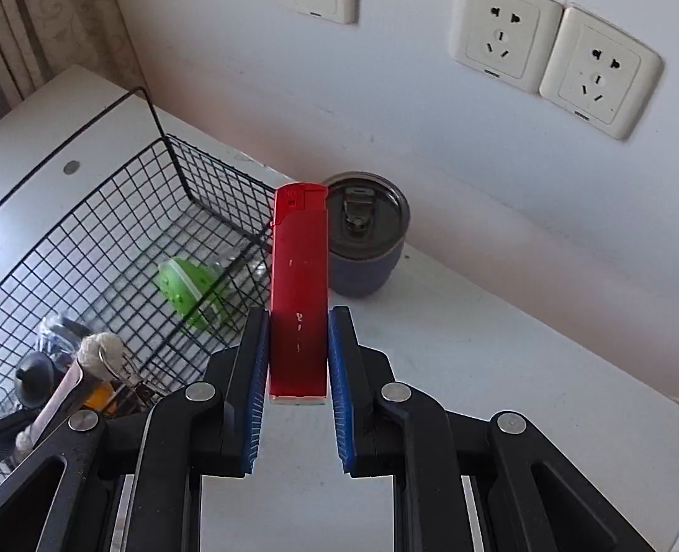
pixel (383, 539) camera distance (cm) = 23
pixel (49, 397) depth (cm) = 17
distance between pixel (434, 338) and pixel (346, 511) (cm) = 16
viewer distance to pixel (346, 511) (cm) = 24
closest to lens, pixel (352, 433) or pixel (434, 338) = pixel (352, 433)
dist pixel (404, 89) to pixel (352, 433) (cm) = 35
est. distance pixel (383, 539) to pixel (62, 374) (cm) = 25
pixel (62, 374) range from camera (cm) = 18
